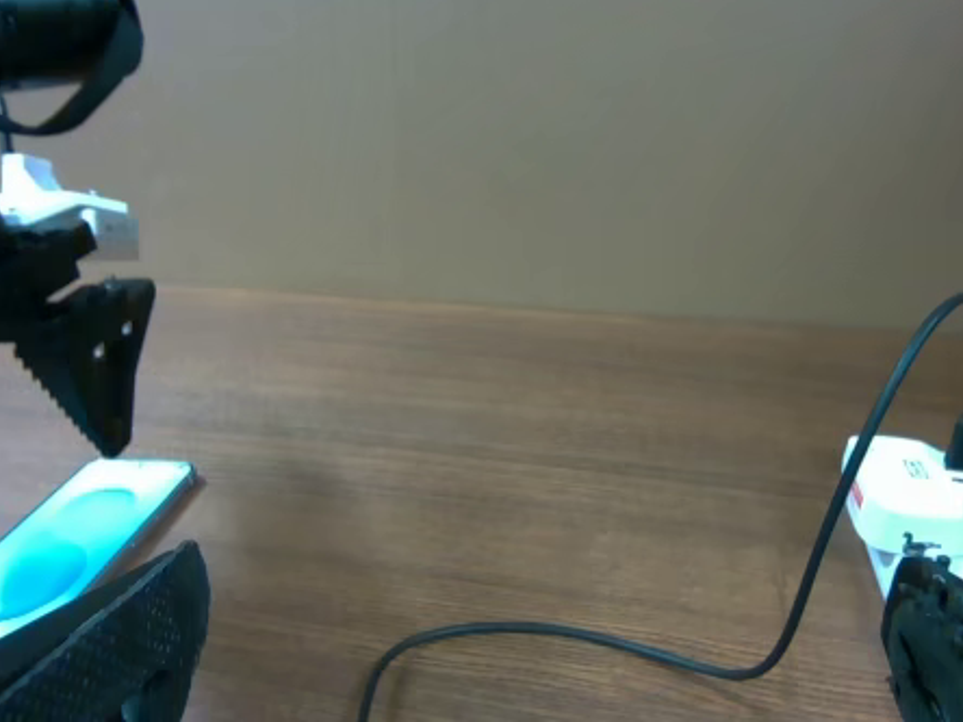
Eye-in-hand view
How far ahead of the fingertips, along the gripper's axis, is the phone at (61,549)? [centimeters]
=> I'd say 19.8cm.
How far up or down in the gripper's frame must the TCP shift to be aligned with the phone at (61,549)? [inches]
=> It's 6.8in down.
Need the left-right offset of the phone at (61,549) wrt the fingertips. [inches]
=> I'd say 9.6in to the left.
